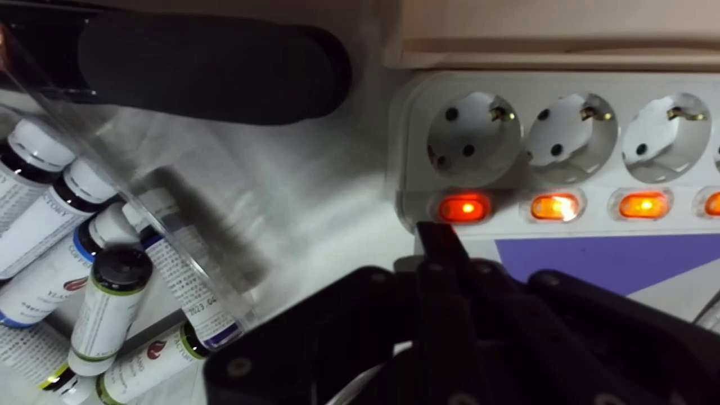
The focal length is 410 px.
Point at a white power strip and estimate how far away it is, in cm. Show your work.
Pixel: (628, 122)
Opposite edges: (554, 236), (555, 72)
Size in the image = sqrt((555 - 554)**2 + (236 - 72)**2) = 164 px
Real size ~ 7.4 cm
Depth = focal length * real size / size in the image = 410 * 7.4 / 164 = 18.5 cm
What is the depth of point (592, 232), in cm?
19.2
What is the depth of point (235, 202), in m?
0.211
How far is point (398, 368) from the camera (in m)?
0.089
